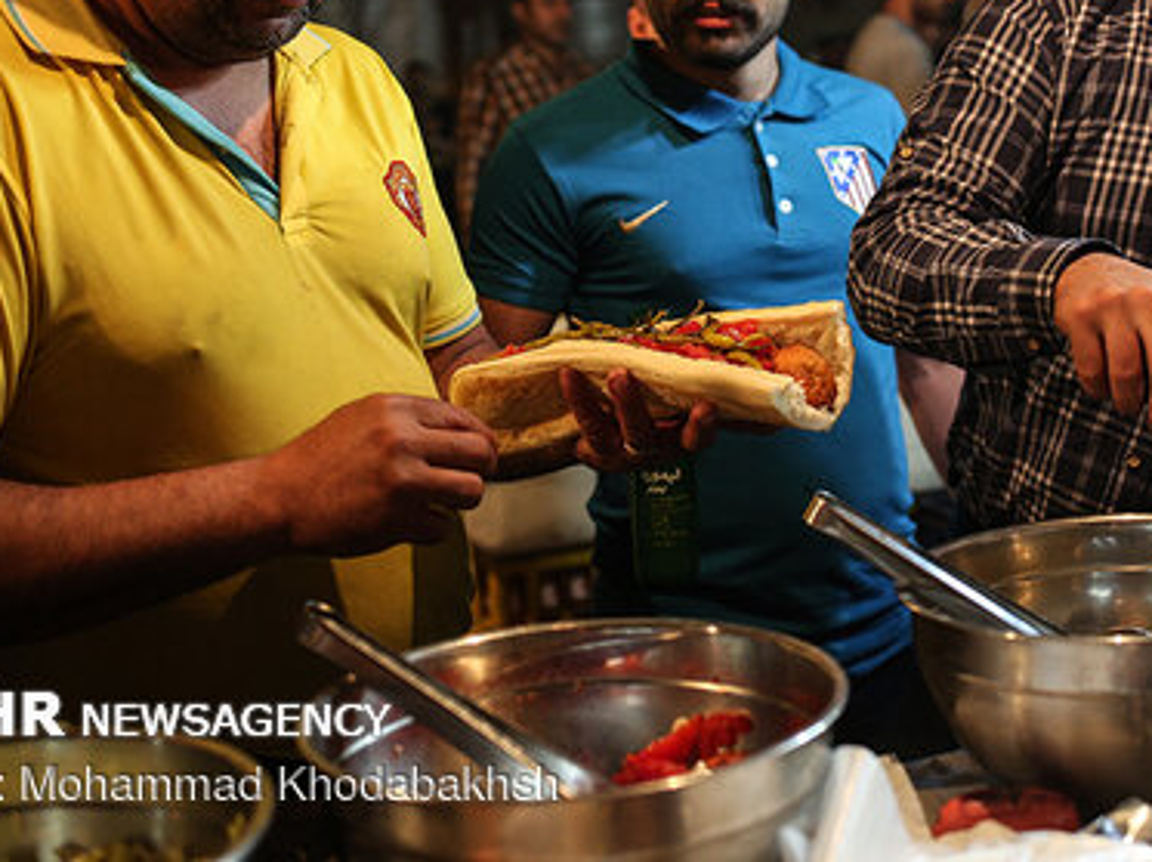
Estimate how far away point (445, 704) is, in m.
1.522
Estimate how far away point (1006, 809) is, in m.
1.652
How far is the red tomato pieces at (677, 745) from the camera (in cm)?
166.4
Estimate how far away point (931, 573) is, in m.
1.795
